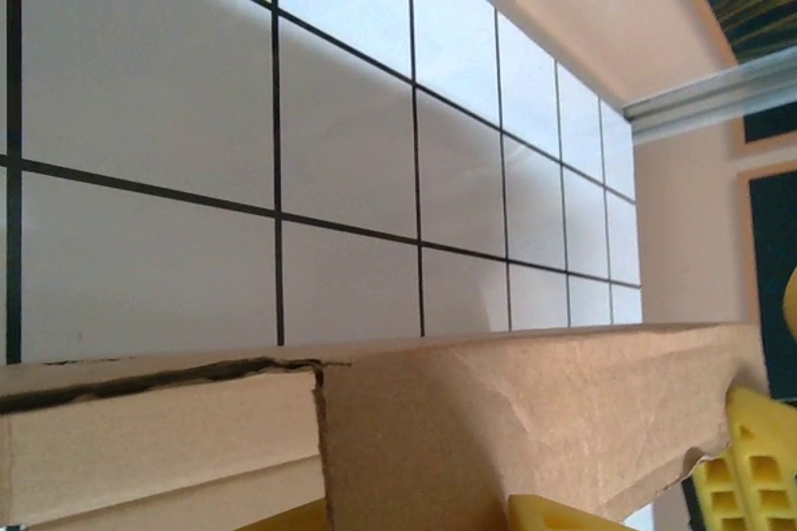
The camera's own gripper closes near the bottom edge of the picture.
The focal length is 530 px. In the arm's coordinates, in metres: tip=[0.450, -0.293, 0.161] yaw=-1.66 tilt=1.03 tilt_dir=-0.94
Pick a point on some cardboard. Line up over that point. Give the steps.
Cardboard: pixel (136, 460)
Spot straight below the gripper: (435, 519)
Gap right in the image ~ 0.010 m (measured parallel to the ground, though from here the point appears left of the landing spot)
Gap up in the image ~ 0.000 m
Image right, in the arm's axes = (cos(yaw), sin(yaw)) = (cos(-1.66), sin(-1.66)) = (-0.089, -0.996)
Image up, in the arm's axes = (-sin(yaw), cos(yaw)) = (0.996, -0.089)
Move = gap right * image right + gap up * image up = 0.010 * (-0.089, -0.996) + 0.000 * (0.996, -0.089) = (-0.001, -0.010) m
Goal = tip + move = (0.450, -0.293) + (-0.001, -0.010) = (0.449, -0.303) m
Distance to move = sqrt((-0.001)**2 + (-0.010)**2) = 0.010 m
Lined up already (within 0.02 m)? 0.010 < 0.02, so yes
